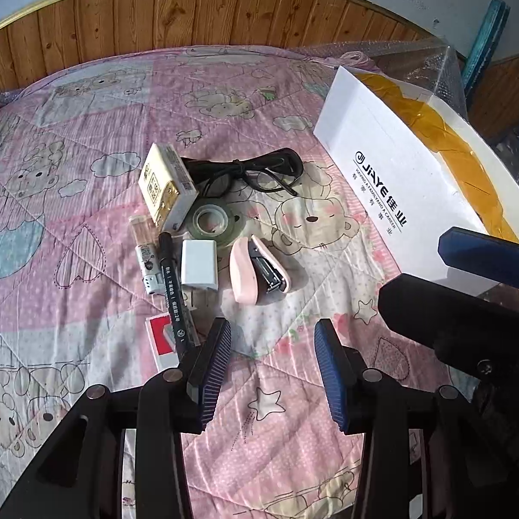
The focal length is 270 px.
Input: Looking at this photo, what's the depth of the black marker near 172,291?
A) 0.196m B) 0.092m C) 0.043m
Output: A) 0.196m
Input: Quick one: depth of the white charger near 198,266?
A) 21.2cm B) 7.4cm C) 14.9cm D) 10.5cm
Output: A) 21.2cm
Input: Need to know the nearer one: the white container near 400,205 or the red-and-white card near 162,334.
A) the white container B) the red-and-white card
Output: B) the red-and-white card
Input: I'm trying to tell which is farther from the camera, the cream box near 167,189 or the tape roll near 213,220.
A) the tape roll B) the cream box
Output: A) the tape roll
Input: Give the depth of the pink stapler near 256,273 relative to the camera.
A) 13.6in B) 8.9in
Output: B) 8.9in
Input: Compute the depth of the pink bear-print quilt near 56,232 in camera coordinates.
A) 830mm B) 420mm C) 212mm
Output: C) 212mm
